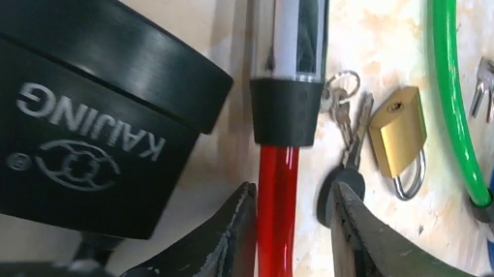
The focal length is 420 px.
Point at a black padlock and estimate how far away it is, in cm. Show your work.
Position in the image: (77, 101)
Edges: (7, 214), (125, 6)
Apparent size = sqrt((125 - 7)^2 + (214 - 6)^2) = 239 px
Real size: about 4.8 cm
Distance = focal length * real size / apparent size = 420 * 4.8 / 239 = 8.4 cm
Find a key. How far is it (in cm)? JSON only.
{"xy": [352, 161], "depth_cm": 19.5}
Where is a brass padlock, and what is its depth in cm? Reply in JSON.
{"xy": [397, 130], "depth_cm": 19.7}
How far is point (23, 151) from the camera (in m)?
0.080
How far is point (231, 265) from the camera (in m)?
0.089
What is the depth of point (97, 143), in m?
0.089
